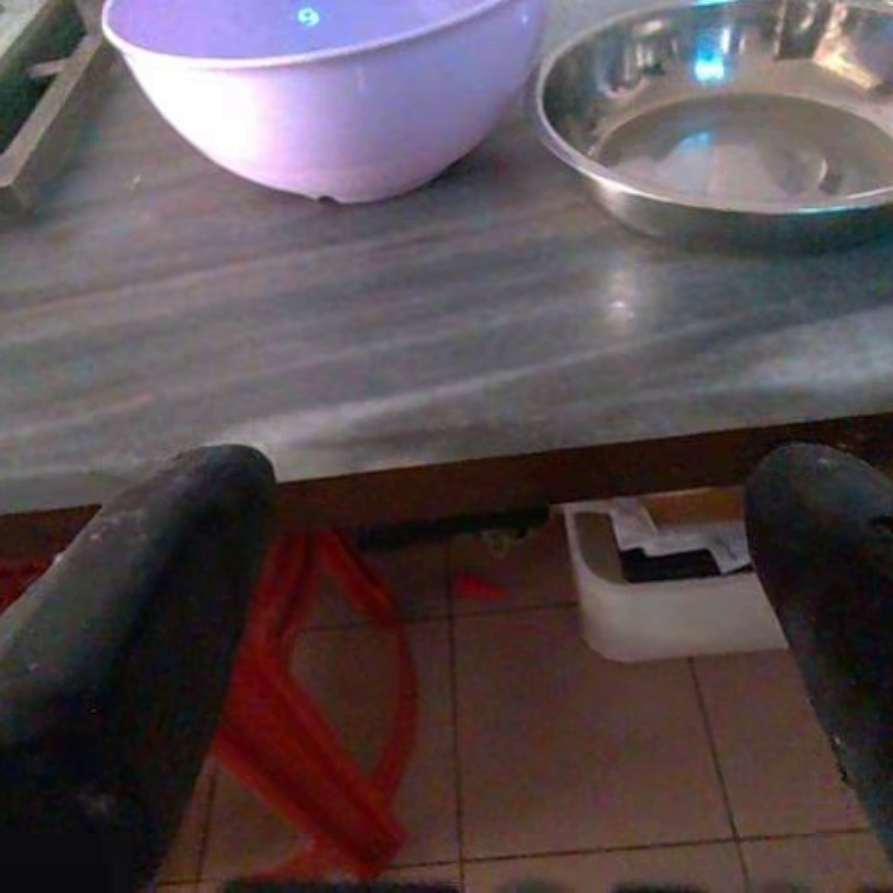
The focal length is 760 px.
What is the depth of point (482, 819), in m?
0.785
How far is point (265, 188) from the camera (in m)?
0.267
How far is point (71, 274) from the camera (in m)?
0.248
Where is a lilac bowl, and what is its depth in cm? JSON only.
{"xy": [332, 86], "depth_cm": 19.2}
